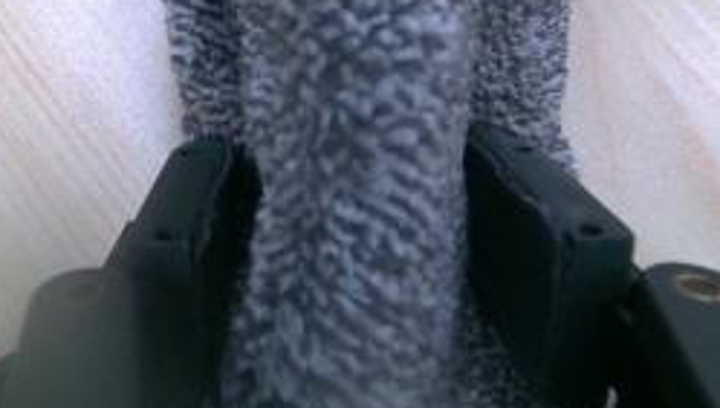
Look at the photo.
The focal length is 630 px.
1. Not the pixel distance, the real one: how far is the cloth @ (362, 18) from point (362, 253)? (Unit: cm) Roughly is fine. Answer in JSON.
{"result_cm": 3}
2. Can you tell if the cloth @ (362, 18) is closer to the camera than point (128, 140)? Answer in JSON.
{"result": true}
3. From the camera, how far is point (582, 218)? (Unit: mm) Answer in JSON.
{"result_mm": 77}
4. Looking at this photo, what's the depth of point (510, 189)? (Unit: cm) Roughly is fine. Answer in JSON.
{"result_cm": 8}
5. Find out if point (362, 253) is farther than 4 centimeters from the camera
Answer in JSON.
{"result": true}
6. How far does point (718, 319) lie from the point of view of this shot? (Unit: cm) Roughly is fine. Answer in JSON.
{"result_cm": 7}
